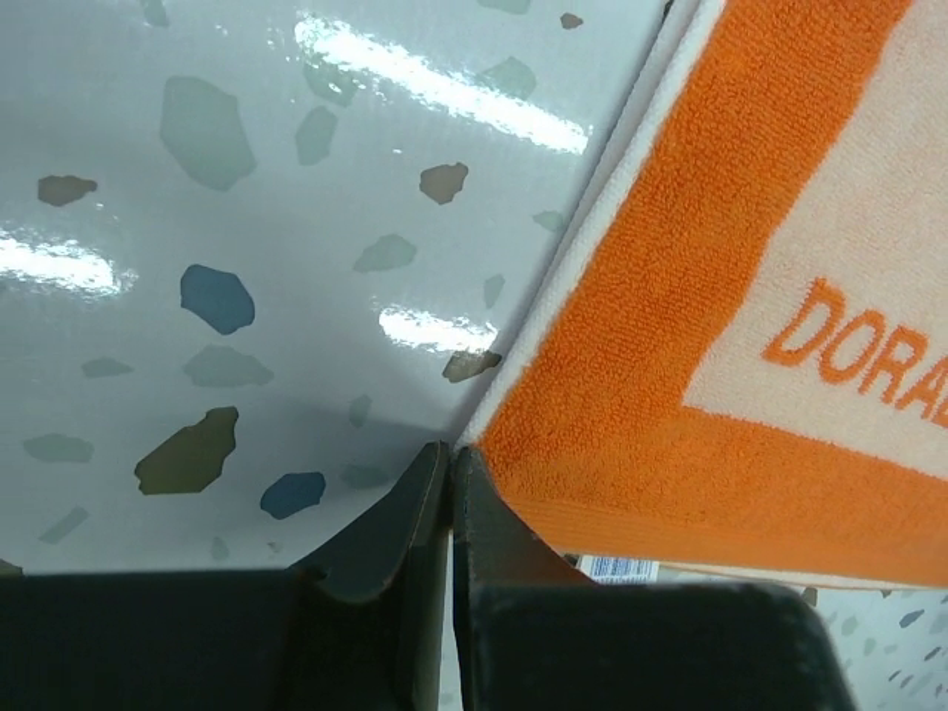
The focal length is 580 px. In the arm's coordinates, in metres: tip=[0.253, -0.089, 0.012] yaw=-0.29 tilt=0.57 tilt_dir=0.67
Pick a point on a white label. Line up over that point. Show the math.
White label: at (615, 568)
Where the gripper would land: (451, 454)
Offset right in the picture: about 0.054 m
Offset up in the picture: about -0.051 m
Picture right, in the arm's axes = (cos(yaw), sin(yaw)) = (cos(-0.29), sin(-0.29)) = (0.958, -0.286)
Picture up, in the arm's axes = (-sin(yaw), cos(yaw)) = (0.286, 0.958)
Move = offset right * picture right + offset up * picture up = 0.054 * (0.958, -0.286) + (-0.051) * (0.286, 0.958) = (0.037, -0.064) m
New position = tip + move = (0.253, -0.089) + (0.037, -0.064) = (0.290, -0.153) m
Length of the move = sqrt(0.037^2 + (-0.064)^2) = 0.074 m
Lined up before the move (within 0.02 m)? 0.074 >= 0.02, so no
